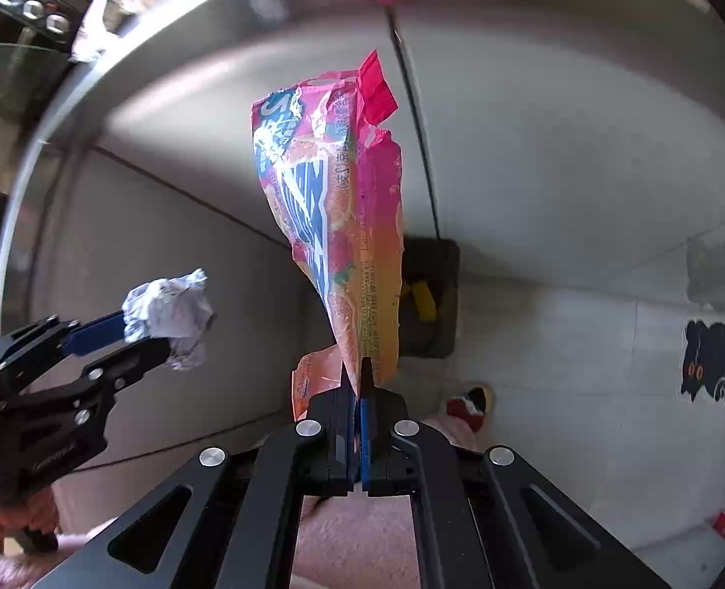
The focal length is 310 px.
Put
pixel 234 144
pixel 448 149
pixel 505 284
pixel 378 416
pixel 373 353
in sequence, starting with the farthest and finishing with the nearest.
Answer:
1. pixel 505 284
2. pixel 234 144
3. pixel 448 149
4. pixel 373 353
5. pixel 378 416

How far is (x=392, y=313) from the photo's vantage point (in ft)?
0.39

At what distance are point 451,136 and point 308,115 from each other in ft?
0.52

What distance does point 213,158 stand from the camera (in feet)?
0.91

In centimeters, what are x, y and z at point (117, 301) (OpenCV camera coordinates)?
(-33.3, 1.0, 31.9)

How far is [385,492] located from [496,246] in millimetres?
459

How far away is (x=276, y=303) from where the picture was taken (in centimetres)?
74.4

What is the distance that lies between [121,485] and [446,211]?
609 millimetres

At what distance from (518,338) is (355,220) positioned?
0.79m

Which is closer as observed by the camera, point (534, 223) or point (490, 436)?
point (534, 223)

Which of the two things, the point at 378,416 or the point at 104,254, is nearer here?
the point at 378,416

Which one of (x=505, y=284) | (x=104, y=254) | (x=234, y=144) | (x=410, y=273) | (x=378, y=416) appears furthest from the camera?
(x=505, y=284)

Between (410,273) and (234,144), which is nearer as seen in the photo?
(234,144)

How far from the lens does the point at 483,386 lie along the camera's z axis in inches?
29.41

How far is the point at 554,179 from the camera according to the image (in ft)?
0.73

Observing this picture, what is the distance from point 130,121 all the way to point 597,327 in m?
1.03

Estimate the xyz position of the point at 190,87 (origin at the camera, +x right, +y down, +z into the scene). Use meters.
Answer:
(-0.121, -0.148, 0.156)

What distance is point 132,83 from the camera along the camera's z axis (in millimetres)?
135

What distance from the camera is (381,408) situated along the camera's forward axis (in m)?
0.09

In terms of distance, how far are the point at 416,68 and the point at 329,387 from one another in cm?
17.4

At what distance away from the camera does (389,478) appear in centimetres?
6.4

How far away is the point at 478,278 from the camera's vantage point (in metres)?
0.73

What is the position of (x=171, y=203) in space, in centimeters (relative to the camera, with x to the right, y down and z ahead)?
(-29.1, -13.9, 38.8)
